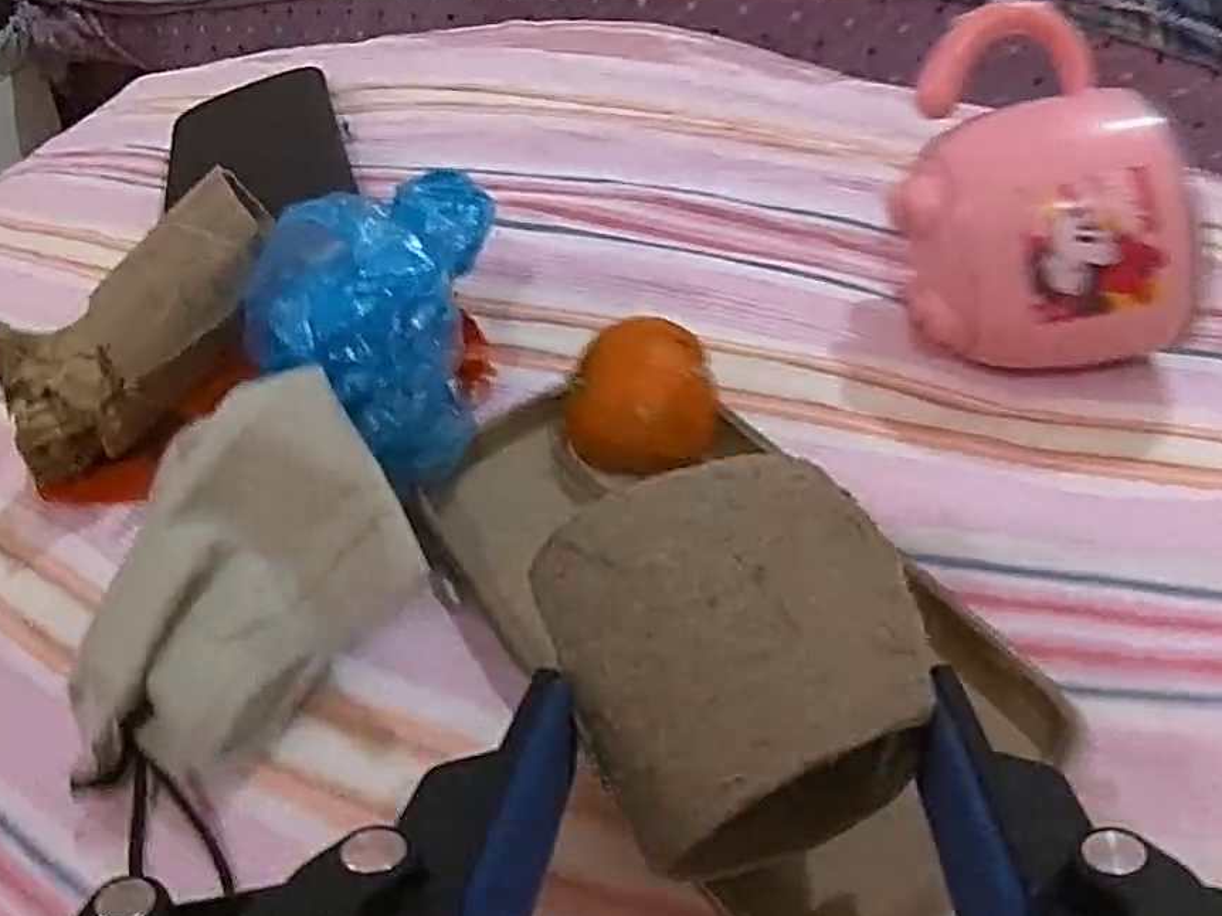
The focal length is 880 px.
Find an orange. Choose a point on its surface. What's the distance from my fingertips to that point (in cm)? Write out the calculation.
Where the fingertips would meet: at (746, 697), depth ≈ 12.9 cm
Orange: at (645, 406), depth ≈ 19.1 cm
Forward = object depth - fingertip depth = 19.1 - 12.9 = 6.2 cm
Right of the fingertips ≈ -2.1 cm
Down from the fingertips ≈ -4.8 cm
Total distance = √(forward² + right² + down²) = √(6.2² + (-2.1)² + (-4.8)²) = 8.1 cm
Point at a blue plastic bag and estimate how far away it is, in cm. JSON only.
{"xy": [353, 278], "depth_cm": 17.7}
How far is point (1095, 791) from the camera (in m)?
0.15
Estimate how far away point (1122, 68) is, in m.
0.66
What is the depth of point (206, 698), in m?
0.13
